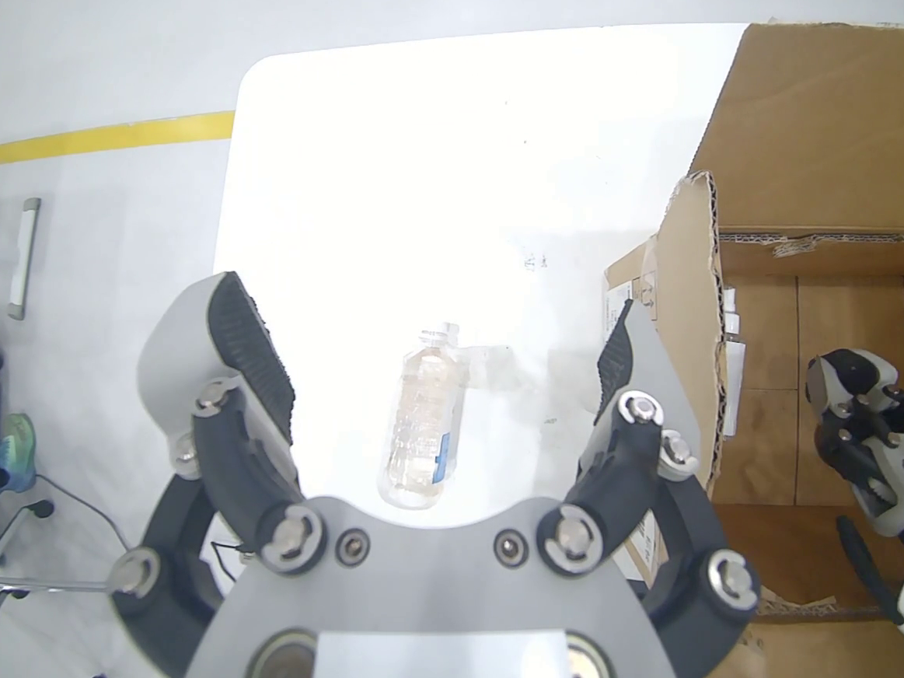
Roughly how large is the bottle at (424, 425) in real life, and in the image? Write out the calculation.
True size ≈ 20.8 cm
Edges: (408, 507), (445, 322)
Size in pixels = √((445 - 408)² + (507 - 322)²) = 189 px
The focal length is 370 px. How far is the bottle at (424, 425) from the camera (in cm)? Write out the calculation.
Depth = focal length × true size / size in pixels = 370 × 20.8 / 189 = 40.7 cm
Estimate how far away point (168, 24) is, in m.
1.34
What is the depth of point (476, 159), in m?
0.43
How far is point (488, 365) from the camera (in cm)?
40.1
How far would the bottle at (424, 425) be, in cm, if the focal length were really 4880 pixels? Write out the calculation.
Depth = focal length × true size / size in pixels = 4880 × 20.8 / 189 = 537.1 cm
